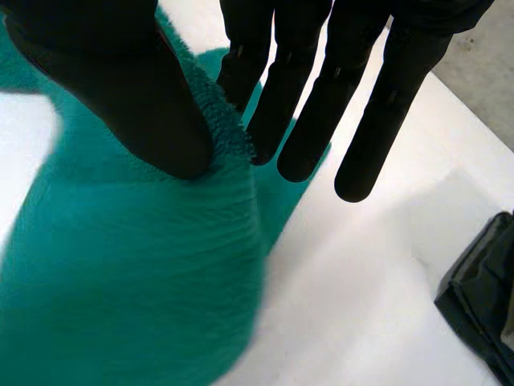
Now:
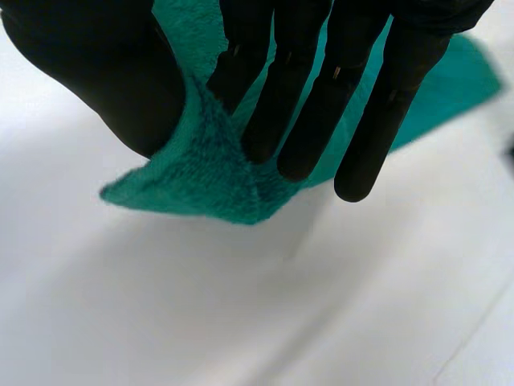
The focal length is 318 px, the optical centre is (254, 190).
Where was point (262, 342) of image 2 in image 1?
out of view
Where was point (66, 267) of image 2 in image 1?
out of view
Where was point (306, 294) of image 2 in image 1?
out of view
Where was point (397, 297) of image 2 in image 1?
out of view
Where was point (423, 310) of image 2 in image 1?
out of view
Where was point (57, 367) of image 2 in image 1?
out of view
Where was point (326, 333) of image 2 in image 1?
out of view
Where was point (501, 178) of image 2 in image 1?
[435, 329]
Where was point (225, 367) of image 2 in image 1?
out of view
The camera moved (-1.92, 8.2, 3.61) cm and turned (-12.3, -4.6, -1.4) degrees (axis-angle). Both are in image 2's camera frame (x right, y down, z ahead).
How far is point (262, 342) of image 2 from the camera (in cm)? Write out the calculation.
In image 1: out of view, so can't triangulate
Depth ≈ 18.6 cm
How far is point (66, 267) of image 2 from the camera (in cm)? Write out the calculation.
In image 1: out of view, so can't triangulate
Depth ≈ 17.7 cm
